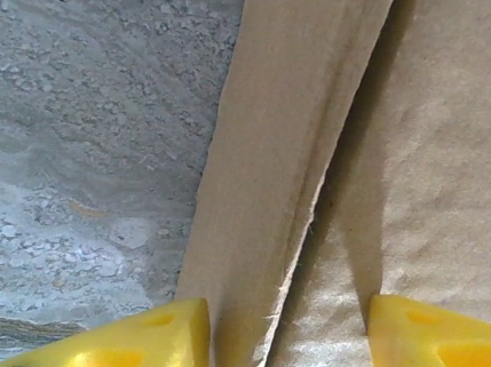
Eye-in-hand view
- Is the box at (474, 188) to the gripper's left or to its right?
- Right
